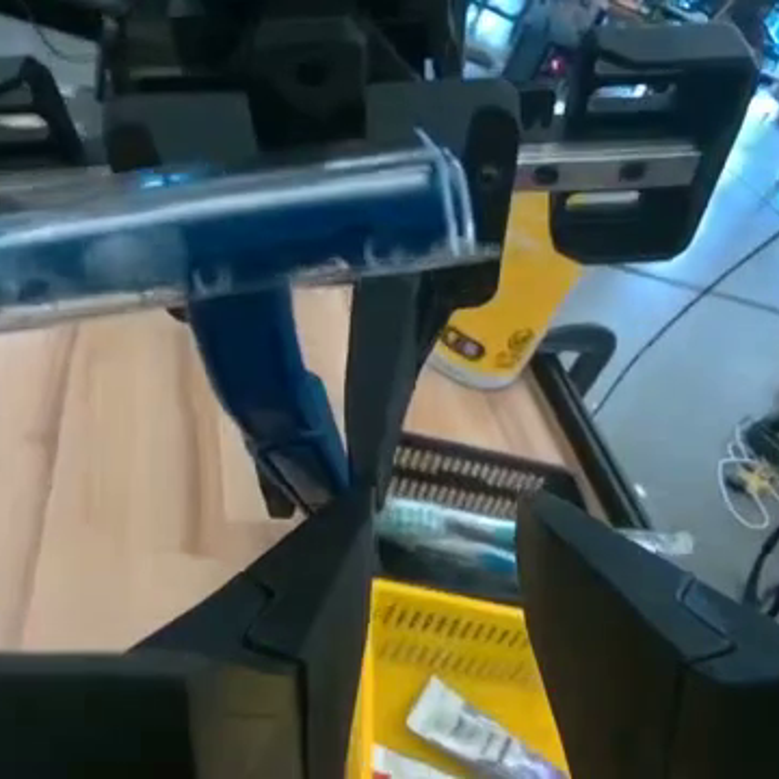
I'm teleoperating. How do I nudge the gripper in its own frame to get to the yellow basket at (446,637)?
1.7 cm to the right, 18.6 cm down, 19.5 cm forward
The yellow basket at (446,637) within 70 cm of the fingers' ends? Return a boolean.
true
